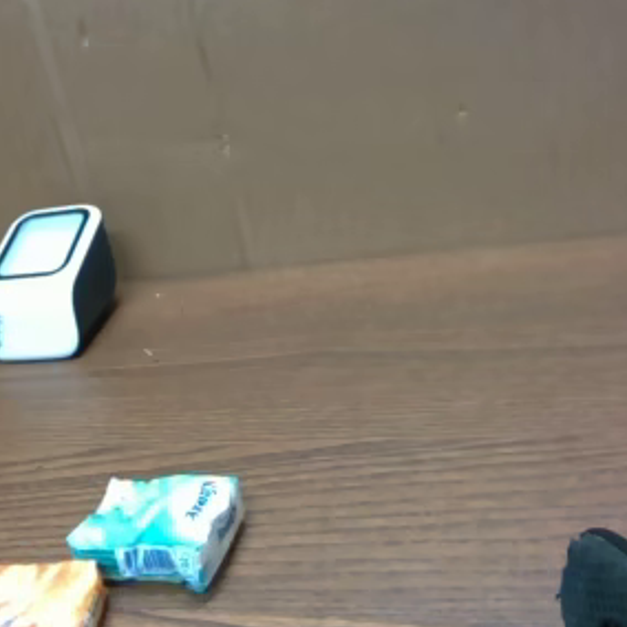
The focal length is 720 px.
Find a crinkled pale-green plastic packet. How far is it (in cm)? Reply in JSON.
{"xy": [157, 533], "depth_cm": 32.6}
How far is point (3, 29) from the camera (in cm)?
62.1
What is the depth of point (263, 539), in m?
0.355
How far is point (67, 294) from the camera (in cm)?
55.2
